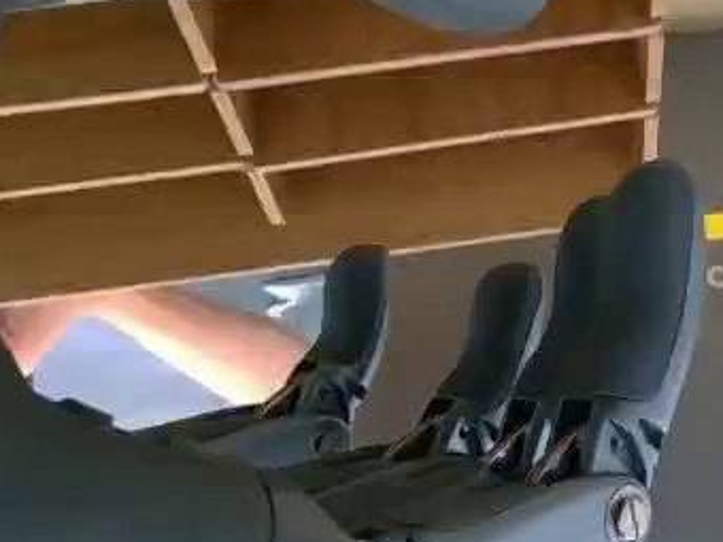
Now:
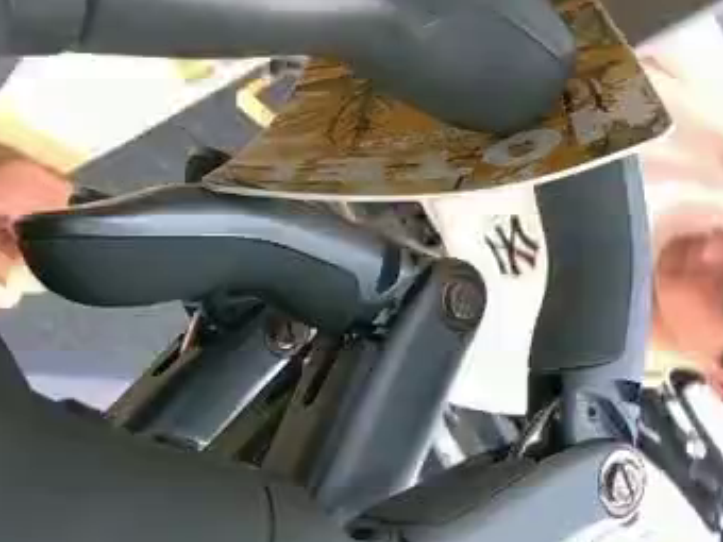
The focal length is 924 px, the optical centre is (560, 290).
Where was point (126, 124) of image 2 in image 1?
hidden
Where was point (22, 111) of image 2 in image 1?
hidden
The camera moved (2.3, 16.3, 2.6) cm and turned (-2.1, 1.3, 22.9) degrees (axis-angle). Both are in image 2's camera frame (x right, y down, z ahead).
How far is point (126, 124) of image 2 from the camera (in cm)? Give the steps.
In image 1: hidden, so can't triangulate
Estimated depth: about 62.2 cm
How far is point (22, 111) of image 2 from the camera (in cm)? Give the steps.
In image 1: hidden, so can't triangulate
Estimated depth: about 55.1 cm
